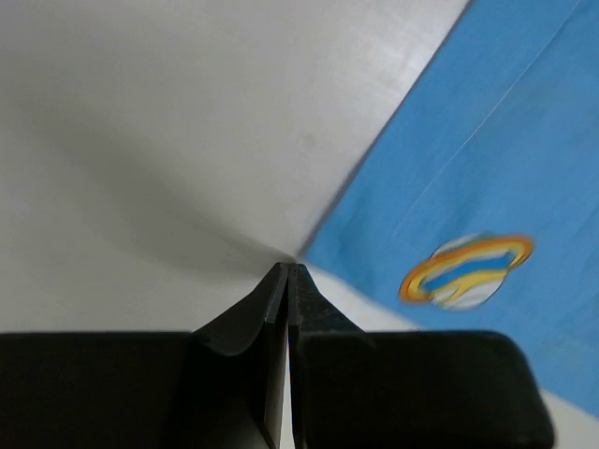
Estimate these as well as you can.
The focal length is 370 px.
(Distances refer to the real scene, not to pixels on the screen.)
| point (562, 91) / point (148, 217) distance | 15.9 cm |
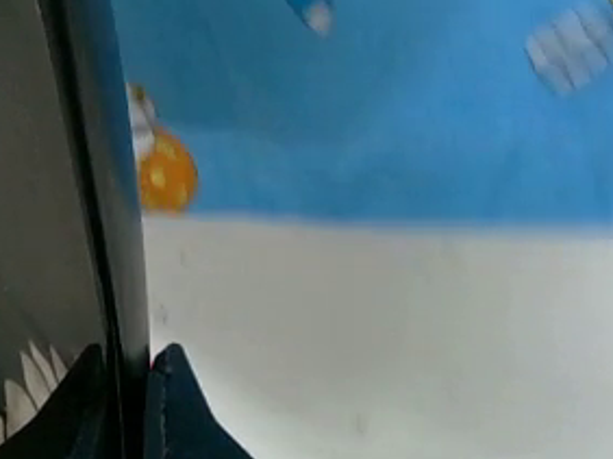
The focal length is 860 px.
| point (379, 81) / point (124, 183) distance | 16.0 cm |
